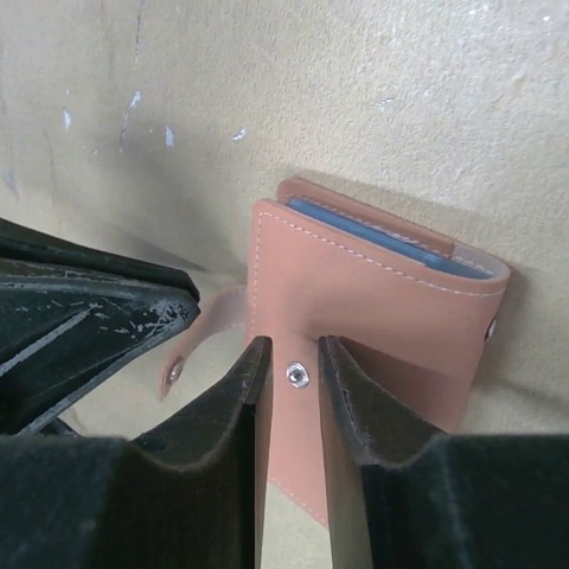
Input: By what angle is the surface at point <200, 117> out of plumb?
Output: Approximately 90 deg.
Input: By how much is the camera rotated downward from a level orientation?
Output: Approximately 44 deg.
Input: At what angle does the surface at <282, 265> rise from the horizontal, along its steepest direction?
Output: Approximately 3 deg.
